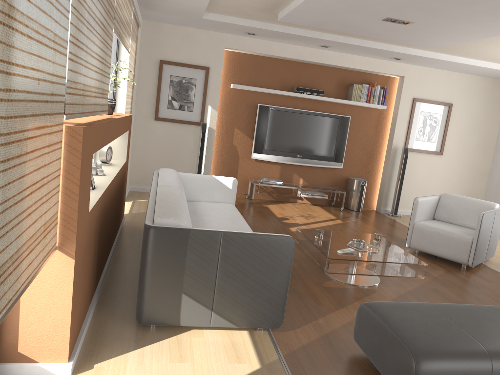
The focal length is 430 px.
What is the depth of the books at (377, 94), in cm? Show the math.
Opposite edges: (378, 85), (375, 104)
Actual size ≈ 32.7 cm
Apparent size = √((378 - 375)² + (104 - 85)²) = 19 px
Depth = focal length · actual size / apparent size = 430 · 32.7 / 19 = 740.1 cm
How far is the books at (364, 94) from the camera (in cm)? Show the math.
Opposite edges: (366, 84), (363, 102)
Actual size ≈ 31.0 cm
Apparent size = √((366 - 363)² + (102 - 84)²) = 18 px
Depth = focal length · actual size / apparent size = 430 · 31.0 / 18 = 740.6 cm
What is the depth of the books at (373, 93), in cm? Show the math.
Opposite edges: (375, 82), (371, 103)
Actual size ≈ 36.4 cm
Apparent size = √((375 - 371)² + (103 - 82)²) = 21 px
Depth = focal length · actual size / apparent size = 430 · 36.4 / 21 = 745.3 cm
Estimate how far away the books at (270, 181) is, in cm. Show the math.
Opposite edges: (261, 180), (282, 183)
Actual size ≈ 35.6 cm
Apparent size = √((282 - 261)² + (183 - 180)²) = 21 px
Depth = focal length · actual size / apparent size = 430 · 35.6 / 21 = 729.0 cm
